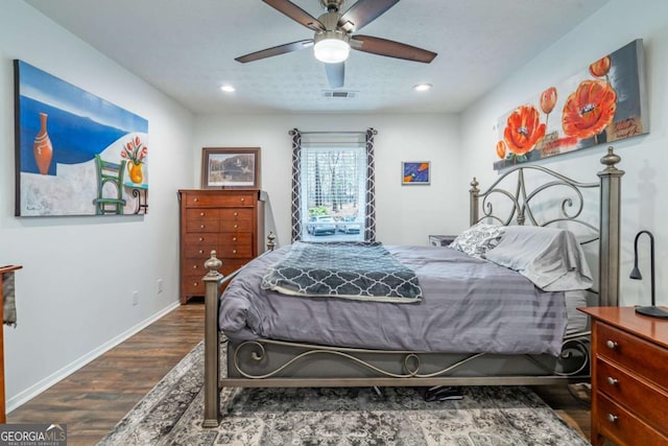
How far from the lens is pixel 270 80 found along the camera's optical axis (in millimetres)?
3246

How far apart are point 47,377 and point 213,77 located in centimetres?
279

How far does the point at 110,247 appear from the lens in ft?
9.21

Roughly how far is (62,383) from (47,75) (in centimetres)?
209

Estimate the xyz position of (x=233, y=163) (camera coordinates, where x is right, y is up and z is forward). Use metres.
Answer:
(-1.39, 0.82, 4.41)

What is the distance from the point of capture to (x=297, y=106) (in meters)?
4.02

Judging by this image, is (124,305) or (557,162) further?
(124,305)

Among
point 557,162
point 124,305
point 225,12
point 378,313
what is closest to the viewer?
point 378,313

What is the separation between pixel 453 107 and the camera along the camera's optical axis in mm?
4133

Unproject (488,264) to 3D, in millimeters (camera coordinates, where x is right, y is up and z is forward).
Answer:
(1079, -291, 2219)

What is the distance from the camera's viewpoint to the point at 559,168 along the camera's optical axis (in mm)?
2484

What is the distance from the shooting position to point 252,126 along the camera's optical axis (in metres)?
4.40

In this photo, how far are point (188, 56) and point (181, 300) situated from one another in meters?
2.80

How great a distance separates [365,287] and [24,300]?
7.16 feet

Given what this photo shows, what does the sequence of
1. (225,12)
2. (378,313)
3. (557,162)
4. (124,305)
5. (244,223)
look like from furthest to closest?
(244,223) → (124,305) → (557,162) → (225,12) → (378,313)

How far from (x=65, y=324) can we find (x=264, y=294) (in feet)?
5.66

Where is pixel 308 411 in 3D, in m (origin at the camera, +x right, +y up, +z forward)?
(-0.15, -1.09, 1.85)

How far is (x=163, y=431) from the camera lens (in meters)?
1.68

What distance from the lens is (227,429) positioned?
1.69m

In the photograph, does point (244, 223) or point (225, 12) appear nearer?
point (225, 12)

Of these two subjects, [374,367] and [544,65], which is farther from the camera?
[544,65]

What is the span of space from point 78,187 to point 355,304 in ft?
7.49

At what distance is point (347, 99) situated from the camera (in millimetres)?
3803
